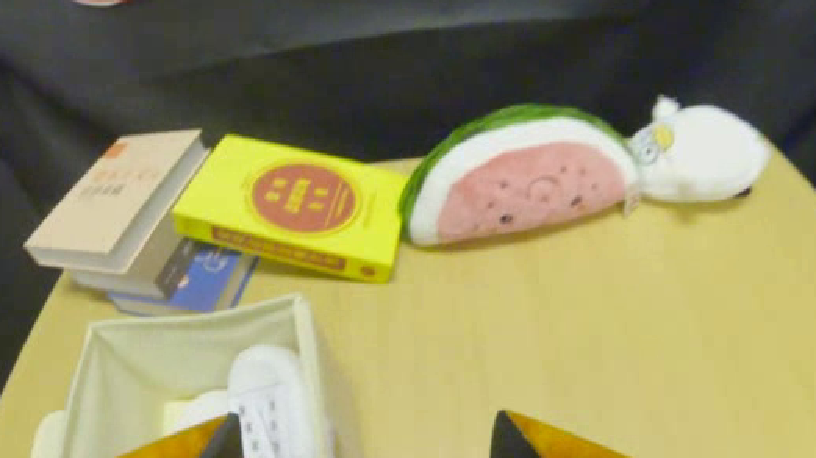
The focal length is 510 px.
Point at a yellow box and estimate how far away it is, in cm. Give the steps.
Location: (297, 207)
Endpoints: (191, 181), (401, 231)
Apparent size = √((401 - 191)² + (231 - 181)²) = 216 px
Physical size ≈ 26.3 cm
Depth = focal length × physical size / apparent size = 510 × 26.3 / 216 = 62.1 cm
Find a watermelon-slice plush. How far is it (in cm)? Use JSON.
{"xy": [527, 171], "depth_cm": 53.7}
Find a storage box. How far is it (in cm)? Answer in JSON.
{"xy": [152, 358], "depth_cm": 39.3}
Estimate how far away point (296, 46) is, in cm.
74.3
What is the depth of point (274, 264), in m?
0.61
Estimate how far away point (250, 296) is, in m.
0.58
